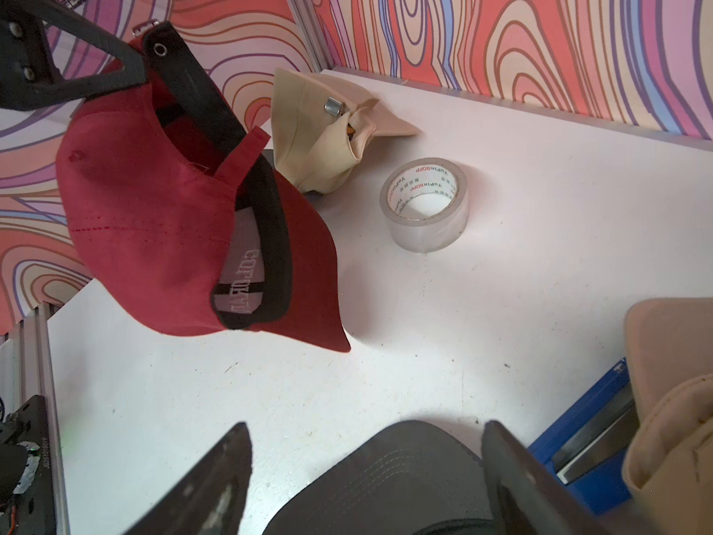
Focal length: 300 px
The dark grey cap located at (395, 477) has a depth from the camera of 23.6 cm.
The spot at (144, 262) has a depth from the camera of 17.1 cm.
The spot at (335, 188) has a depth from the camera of 40.0 cm.
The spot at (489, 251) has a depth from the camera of 32.2 cm.
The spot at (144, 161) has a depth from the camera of 17.3 cm.
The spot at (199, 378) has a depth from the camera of 37.2 cm.
